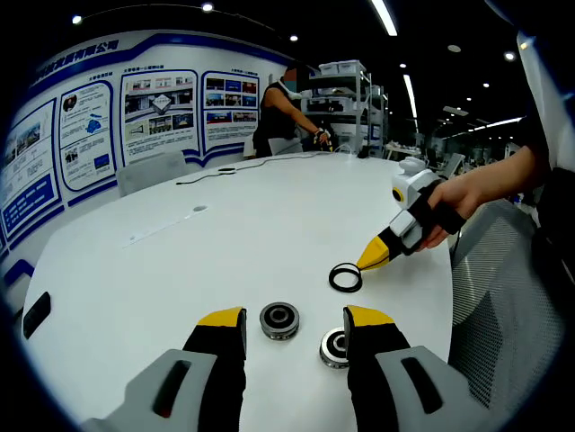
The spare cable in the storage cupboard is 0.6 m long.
Tell me the distance from the camera to the wall panels @ column 162, row 103.
Roughly 1.402 m.

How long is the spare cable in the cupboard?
The spare cable is 0.6 m long.

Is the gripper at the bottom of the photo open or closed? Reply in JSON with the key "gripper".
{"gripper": "open"}

For the log: distance between the point at column 329, row 105 and the point at column 368, row 316?
approx 2.662 m

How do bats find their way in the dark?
Many bats use echolocation, making calls and listening for the echoes.

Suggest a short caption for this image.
Gripper at a white workshop table

Distance of the wall panels @ column 162, row 103 relative to the point at column 257, row 238?
I get 2.134 m.

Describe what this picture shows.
A wide-angle view shows yellow-tipped gripper fingers over a white table with small round metal parts, while a person's hand at the right holds another yellow-tipped tool and someone else is at the far end.

